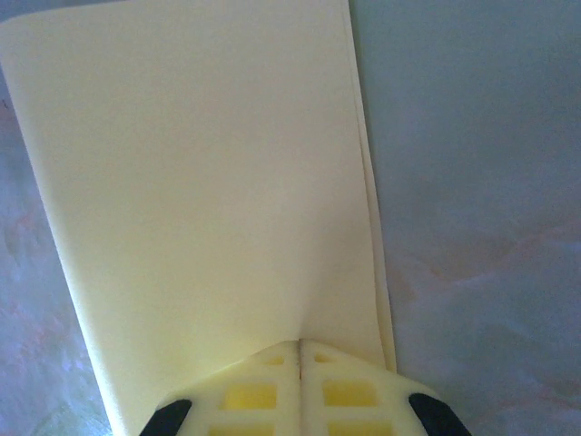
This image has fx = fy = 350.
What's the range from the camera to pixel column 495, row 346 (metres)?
0.069 metres
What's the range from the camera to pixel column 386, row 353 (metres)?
0.082 metres
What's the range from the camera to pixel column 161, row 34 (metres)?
0.086 metres
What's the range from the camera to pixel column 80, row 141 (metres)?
0.112 metres
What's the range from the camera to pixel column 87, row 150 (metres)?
0.111 metres
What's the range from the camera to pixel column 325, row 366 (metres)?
0.075 metres
